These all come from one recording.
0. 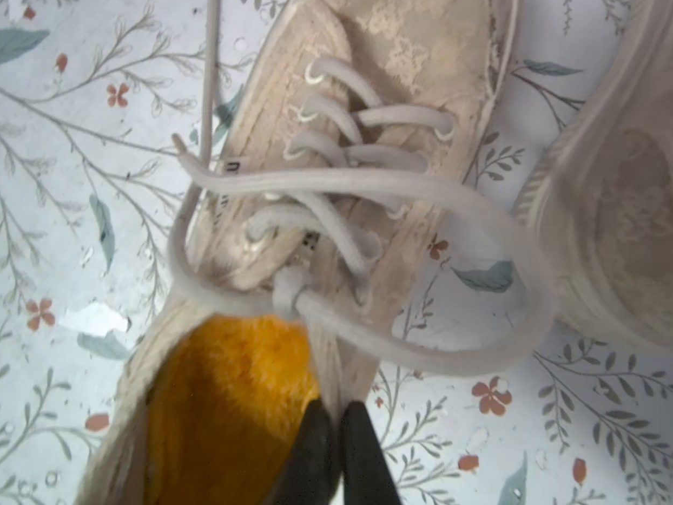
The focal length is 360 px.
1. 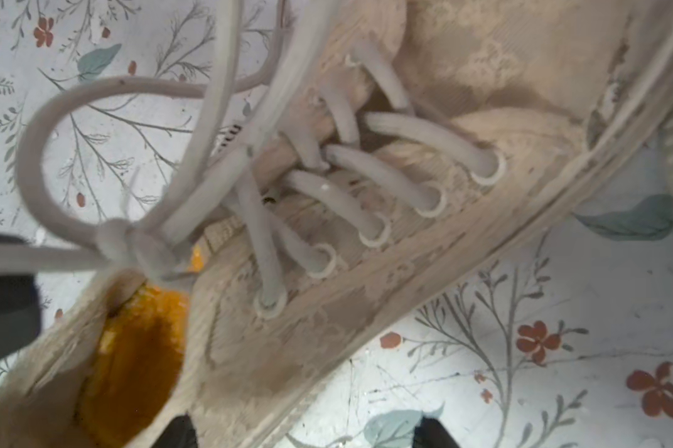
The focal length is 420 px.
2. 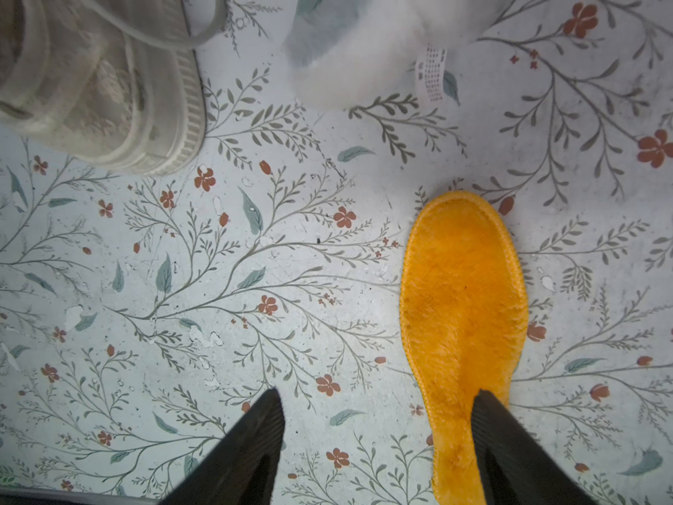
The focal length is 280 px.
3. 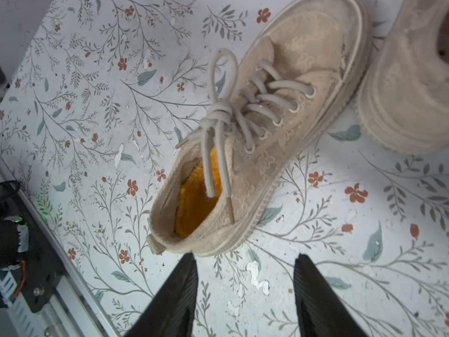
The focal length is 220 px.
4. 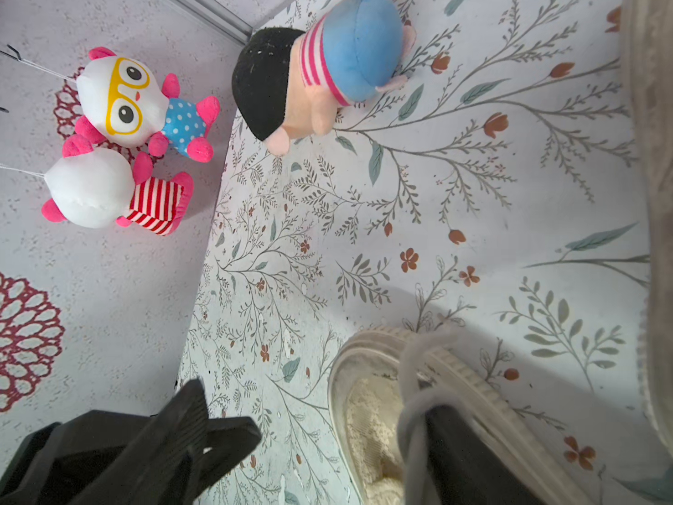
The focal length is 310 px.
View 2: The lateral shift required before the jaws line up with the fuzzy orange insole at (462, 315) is 0.052 metres right.
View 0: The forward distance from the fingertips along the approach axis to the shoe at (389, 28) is 0.116 metres.
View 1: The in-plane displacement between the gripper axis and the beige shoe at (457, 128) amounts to 0.041 metres right and 0.053 metres up.
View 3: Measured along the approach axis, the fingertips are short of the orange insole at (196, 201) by 0.079 metres.
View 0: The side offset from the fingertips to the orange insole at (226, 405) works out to 0.033 metres left.
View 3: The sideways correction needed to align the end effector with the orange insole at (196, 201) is 0.042 metres left.
